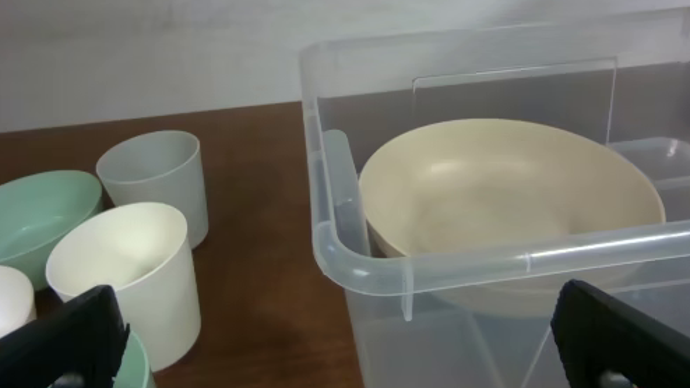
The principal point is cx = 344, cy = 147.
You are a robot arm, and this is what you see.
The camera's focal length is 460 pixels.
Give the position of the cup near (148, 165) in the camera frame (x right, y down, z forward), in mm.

[-161, 15, 372]

